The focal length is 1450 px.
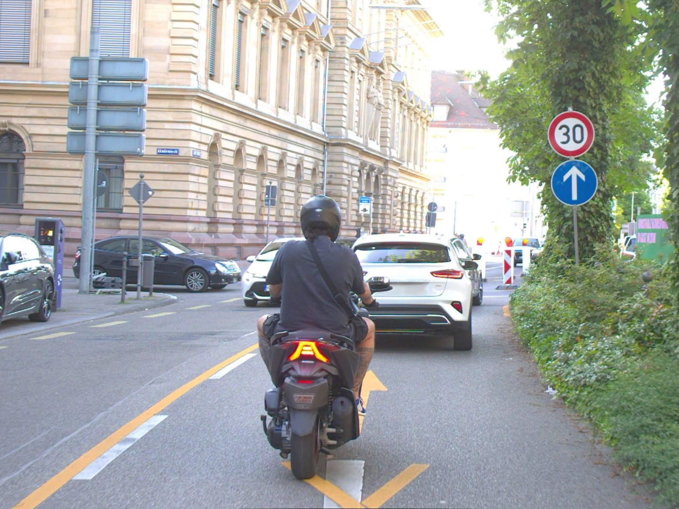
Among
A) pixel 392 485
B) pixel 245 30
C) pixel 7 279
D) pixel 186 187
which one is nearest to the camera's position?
pixel 392 485

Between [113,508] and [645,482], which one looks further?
[645,482]

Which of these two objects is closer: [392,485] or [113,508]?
[113,508]

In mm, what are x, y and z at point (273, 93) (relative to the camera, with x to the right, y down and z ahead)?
(-2553, -6188, 56156)

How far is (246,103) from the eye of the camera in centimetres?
4977

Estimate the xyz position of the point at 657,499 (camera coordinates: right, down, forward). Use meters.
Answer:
(1.72, 1.32, 7.86)

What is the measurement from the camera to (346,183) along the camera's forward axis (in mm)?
67520

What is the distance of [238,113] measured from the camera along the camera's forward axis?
49848 mm

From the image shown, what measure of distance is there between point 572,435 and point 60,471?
4017 millimetres

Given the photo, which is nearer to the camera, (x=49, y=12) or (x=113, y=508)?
(x=113, y=508)

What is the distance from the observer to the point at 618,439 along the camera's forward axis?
9893 mm

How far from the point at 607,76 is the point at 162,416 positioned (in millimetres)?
10340

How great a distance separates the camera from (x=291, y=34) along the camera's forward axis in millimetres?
57751

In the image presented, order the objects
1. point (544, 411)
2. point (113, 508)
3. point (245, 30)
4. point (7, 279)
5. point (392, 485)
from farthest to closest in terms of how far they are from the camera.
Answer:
point (245, 30) > point (7, 279) > point (544, 411) > point (392, 485) > point (113, 508)

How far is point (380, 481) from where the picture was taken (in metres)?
8.84

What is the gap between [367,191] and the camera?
70722 millimetres

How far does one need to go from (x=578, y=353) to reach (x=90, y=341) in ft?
28.9

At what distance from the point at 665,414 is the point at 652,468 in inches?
17.1

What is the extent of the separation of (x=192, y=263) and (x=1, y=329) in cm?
1561

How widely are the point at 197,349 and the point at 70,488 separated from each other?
33.1 ft

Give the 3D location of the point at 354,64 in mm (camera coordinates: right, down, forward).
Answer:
(690, -8770, 67524)

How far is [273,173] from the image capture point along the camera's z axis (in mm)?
56308

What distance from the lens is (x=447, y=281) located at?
17608 millimetres
